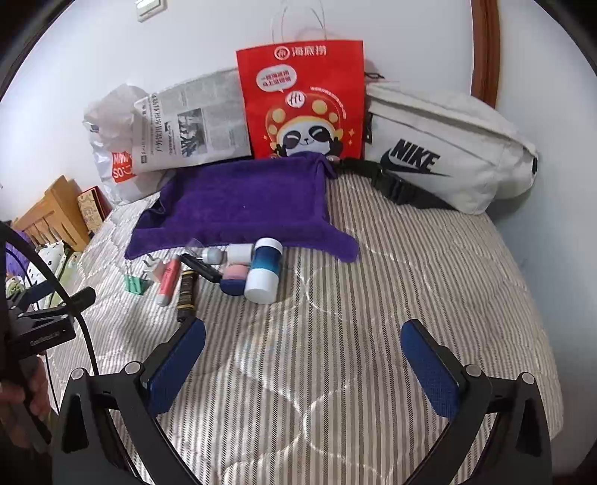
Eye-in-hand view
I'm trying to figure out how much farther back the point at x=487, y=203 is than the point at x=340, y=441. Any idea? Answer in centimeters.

16.5 centimetres

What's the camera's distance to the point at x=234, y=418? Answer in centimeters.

17.1 centimetres

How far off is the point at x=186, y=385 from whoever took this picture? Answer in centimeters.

19.2 centimetres

